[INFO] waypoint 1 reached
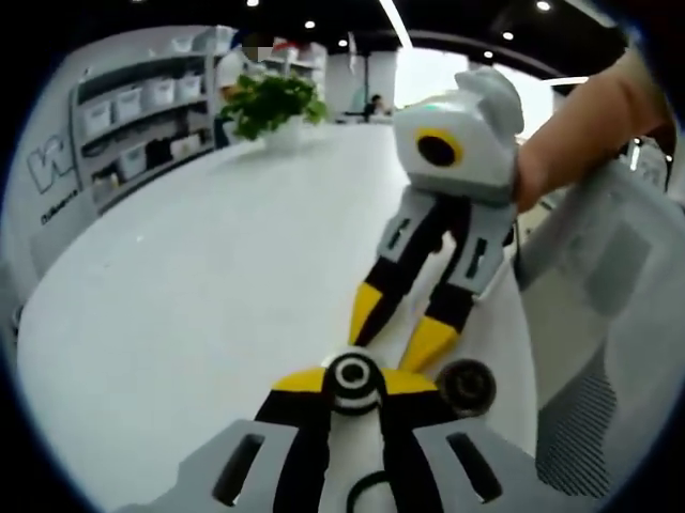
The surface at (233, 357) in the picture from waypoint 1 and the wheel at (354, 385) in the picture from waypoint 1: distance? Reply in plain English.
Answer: The distance is about 97 mm.
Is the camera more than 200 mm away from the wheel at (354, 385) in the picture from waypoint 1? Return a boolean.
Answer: false
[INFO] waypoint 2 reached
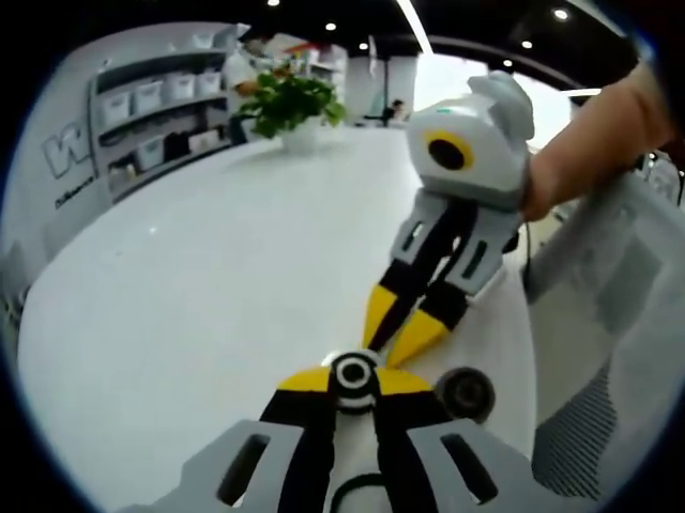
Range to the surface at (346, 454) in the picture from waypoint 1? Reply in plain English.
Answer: It's about 98 mm away.
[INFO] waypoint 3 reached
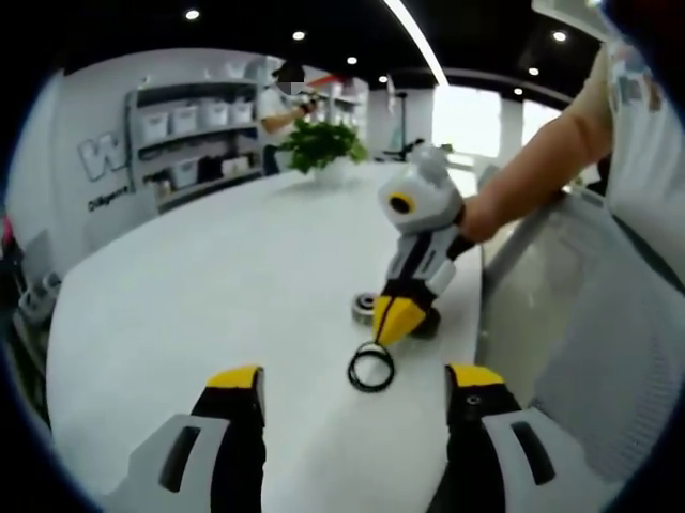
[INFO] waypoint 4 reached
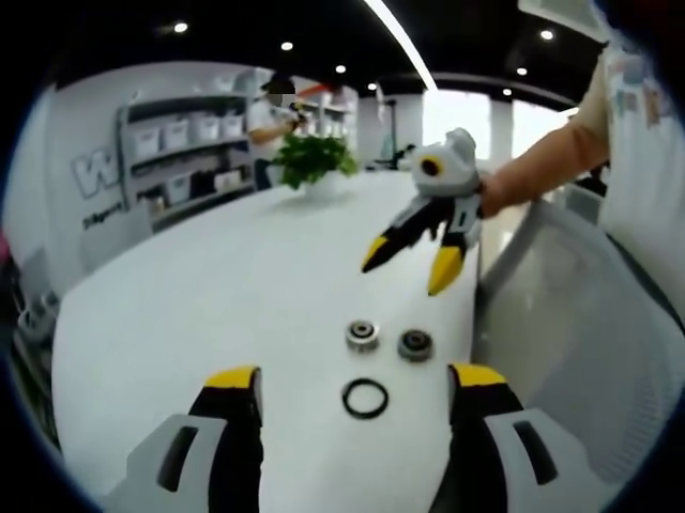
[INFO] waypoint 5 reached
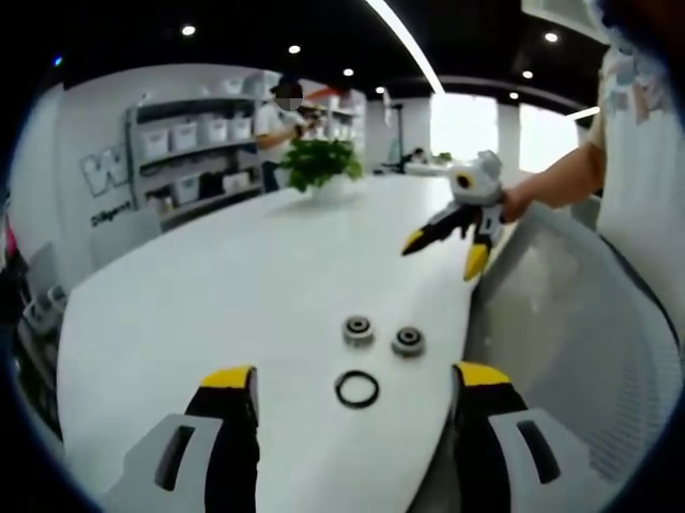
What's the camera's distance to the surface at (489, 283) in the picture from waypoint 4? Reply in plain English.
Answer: Roughly 338 mm.
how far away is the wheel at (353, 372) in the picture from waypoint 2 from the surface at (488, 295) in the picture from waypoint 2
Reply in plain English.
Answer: It comes to 158 mm.
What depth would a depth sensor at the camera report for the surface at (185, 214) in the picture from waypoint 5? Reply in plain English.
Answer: Roughly 1947 mm from the viewpoint.
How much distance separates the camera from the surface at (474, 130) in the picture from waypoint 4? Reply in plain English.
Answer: It's about 3671 mm away.
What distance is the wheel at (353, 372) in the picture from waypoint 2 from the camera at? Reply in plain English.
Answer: I'd say 121 mm.
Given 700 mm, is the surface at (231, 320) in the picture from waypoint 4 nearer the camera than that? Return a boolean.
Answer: true
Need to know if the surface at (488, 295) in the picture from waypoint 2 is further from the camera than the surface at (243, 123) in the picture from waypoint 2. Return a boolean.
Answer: false
